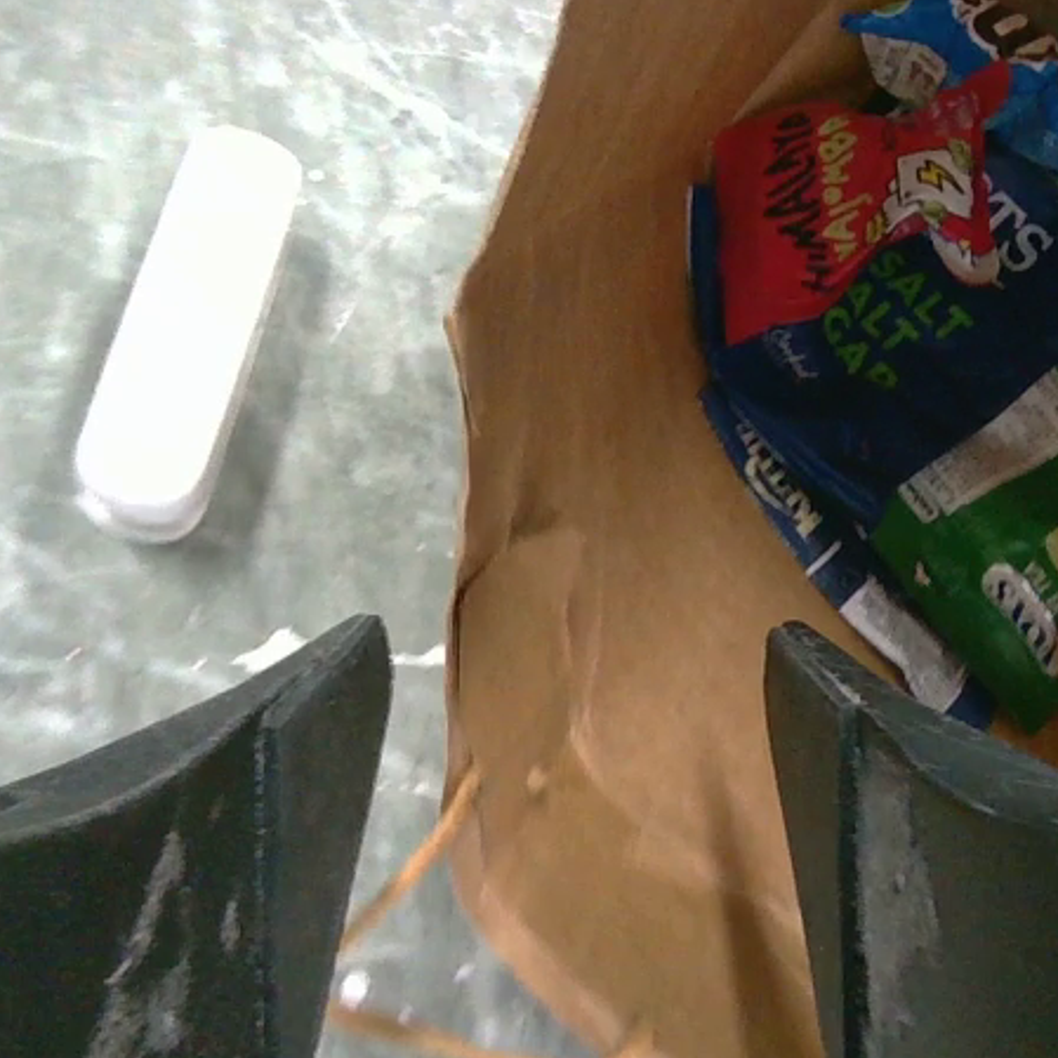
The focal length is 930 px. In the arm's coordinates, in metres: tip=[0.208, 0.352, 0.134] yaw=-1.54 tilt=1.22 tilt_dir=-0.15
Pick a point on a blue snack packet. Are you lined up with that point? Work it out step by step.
Blue snack packet: at (901, 345)
Going straight down, the gripper lands at: (401, 704)
Gap right in the image ≈ 0.163 m
Gap up in the image ≈ 0.133 m
Image right, in the arm's axes = (cos(yaw), sin(yaw)) = (cos(-1.54), sin(-1.54)) = (0.031, -1.000)
Image up, in the arm's axes = (-sin(yaw), cos(yaw)) = (1.000, 0.031)
Move = gap right × image right + gap up × image up = 0.163 × (0.031, -1.000) + 0.133 × (1.000, 0.031) = (0.138, -0.159) m
Target = tip + move = (0.208, 0.352) + (0.138, -0.159) = (0.346, 0.193) m
Distance to move = √(0.138² + (-0.159)²) = 0.211 m
Lined up (within 0.02 m)? 0.211 ≥ 0.02, so no
